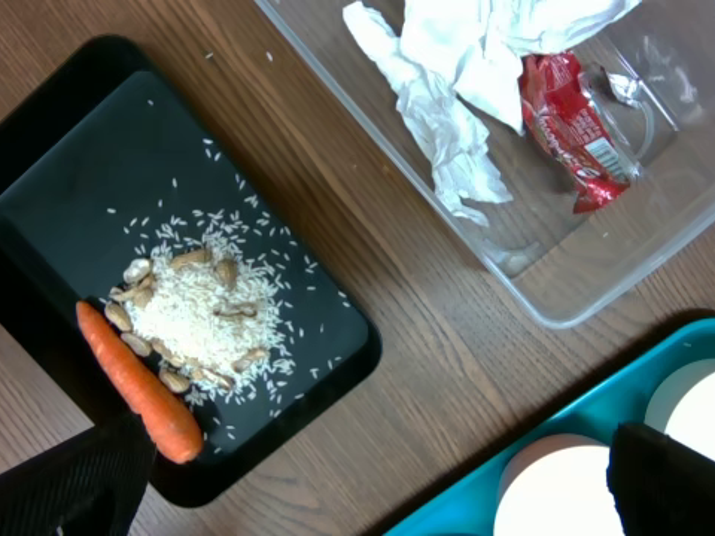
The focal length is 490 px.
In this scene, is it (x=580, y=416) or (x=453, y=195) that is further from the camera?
(x=580, y=416)

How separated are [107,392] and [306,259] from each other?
164 millimetres

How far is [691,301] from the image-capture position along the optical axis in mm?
333

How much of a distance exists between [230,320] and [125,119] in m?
0.15

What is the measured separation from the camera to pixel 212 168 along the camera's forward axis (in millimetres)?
336

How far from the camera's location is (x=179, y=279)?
0.34 metres

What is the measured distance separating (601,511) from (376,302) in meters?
0.20

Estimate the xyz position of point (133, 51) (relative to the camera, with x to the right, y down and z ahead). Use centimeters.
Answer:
(-14.0, -13.6, 31.0)

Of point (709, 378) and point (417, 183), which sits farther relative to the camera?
point (709, 378)

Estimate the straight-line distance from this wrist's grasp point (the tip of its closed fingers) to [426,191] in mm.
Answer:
170

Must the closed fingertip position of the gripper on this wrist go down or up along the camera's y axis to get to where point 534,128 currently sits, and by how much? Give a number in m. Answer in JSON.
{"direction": "up", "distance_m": 0.120}

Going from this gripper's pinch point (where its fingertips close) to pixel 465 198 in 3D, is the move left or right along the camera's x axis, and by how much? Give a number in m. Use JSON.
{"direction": "right", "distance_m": 0.069}

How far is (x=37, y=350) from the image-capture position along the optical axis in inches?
12.72

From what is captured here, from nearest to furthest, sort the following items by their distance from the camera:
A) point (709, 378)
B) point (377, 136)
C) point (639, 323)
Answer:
point (377, 136), point (709, 378), point (639, 323)

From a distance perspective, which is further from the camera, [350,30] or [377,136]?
[350,30]

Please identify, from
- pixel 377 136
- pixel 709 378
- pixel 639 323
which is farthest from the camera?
pixel 639 323

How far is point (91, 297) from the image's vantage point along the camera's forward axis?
35.1 centimetres

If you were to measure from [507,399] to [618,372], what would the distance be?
7.9 centimetres

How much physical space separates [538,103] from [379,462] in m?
0.27

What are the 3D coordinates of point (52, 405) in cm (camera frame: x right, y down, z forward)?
(-22.5, 10.2, 36.7)

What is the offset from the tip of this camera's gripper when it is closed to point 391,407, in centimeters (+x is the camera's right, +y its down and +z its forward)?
(2.1, 6.8, 25.8)

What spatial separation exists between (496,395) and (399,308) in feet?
0.31

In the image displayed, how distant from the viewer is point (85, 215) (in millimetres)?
345

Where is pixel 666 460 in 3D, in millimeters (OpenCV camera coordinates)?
(50, 31, 76)

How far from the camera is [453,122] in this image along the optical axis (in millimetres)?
283

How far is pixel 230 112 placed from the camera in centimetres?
33.6

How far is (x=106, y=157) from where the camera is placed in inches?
13.39
